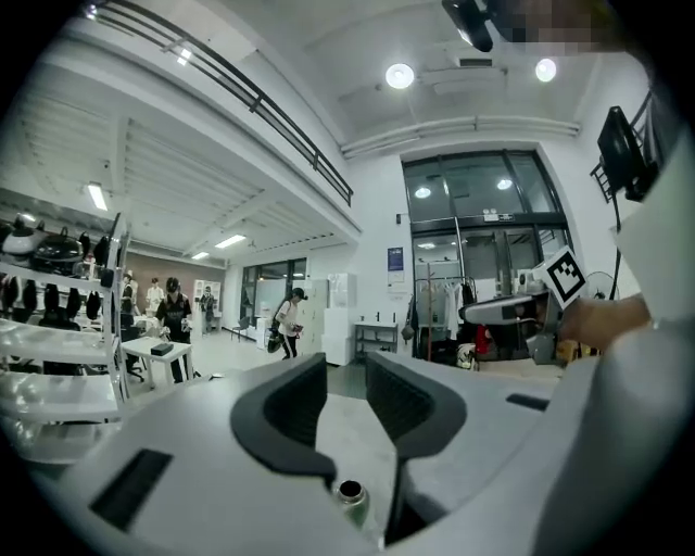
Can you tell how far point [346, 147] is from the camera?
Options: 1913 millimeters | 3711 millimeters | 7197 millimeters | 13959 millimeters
3711 millimeters
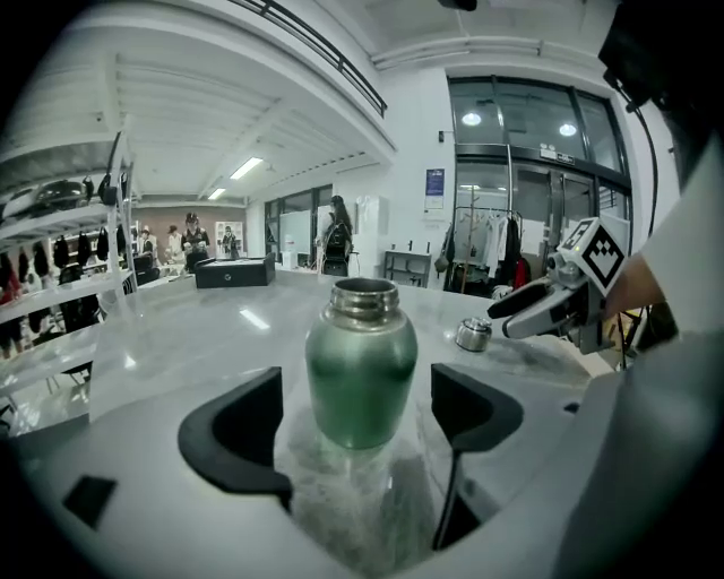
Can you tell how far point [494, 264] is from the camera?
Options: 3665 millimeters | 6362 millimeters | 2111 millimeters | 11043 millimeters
2111 millimeters
